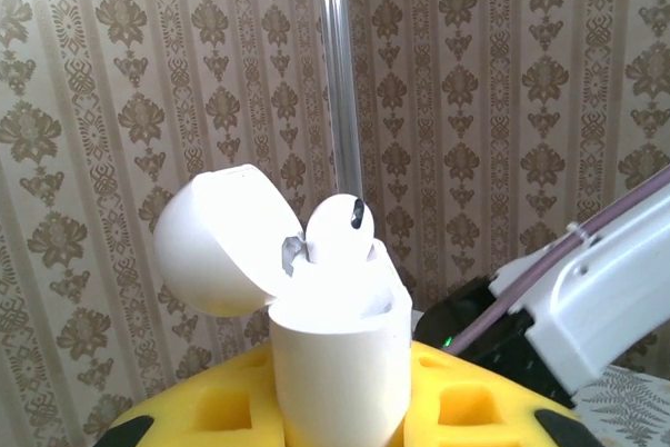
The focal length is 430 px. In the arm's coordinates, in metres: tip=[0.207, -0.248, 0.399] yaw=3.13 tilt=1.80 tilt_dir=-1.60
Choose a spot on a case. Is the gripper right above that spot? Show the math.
Case: at (337, 367)
Where the gripper would land: (343, 364)
Gap right in the picture ~ 0.001 m
Gap up in the picture ~ -0.032 m
Picture right, in the arm's axes = (cos(yaw), sin(yaw)) = (cos(3.13), sin(3.13)) = (-1.000, 0.012)
Picture up, in the arm's axes = (-sin(yaw), cos(yaw)) = (-0.012, -1.000)
Move = gap right * picture right + gap up * picture up = 0.001 * (-1.000, 0.012) + (-0.032) * (-0.012, -1.000) = (-0.001, 0.032) m
Target = tip + move = (0.207, -0.248) + (-0.001, 0.032) = (0.206, -0.216) m
Length of the move = sqrt((-0.001)**2 + 0.032**2) = 0.032 m
Lined up (within 0.02 m)? 0.032 >= 0.02, so no
